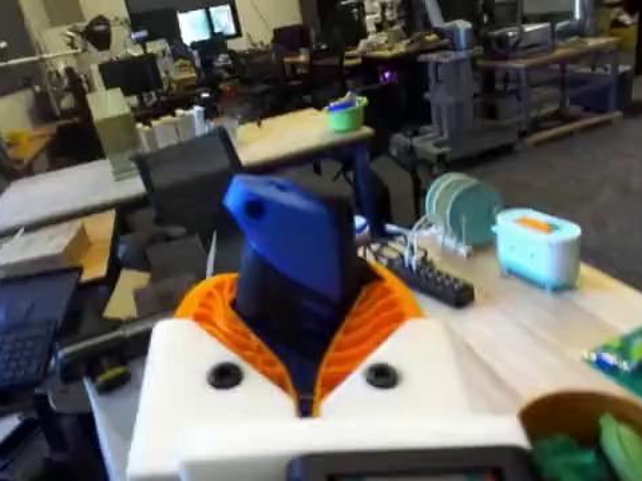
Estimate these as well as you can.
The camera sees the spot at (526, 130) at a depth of 418.6 centimeters.
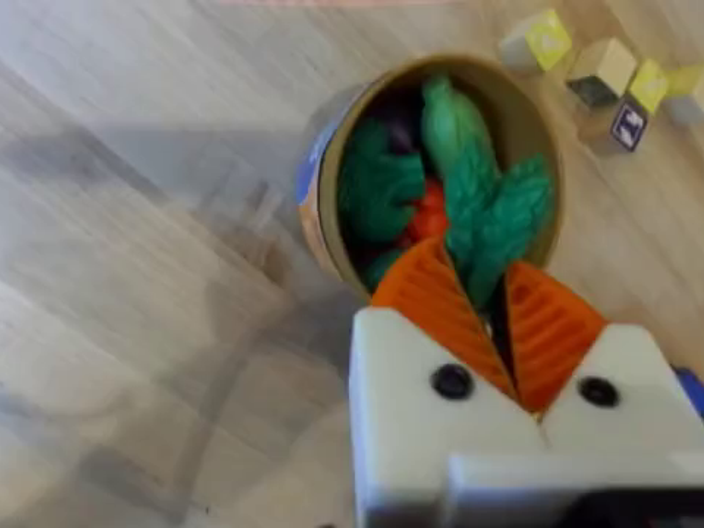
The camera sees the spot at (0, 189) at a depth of 28.7 centimeters.
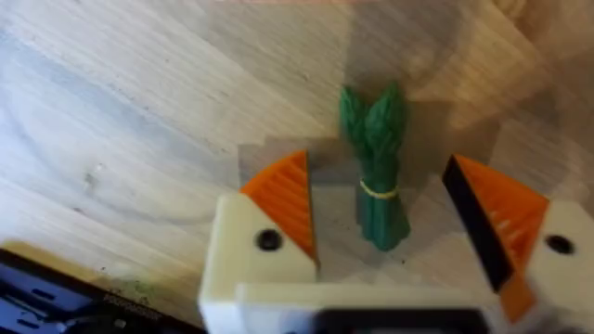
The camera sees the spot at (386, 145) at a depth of 16.8 centimeters.
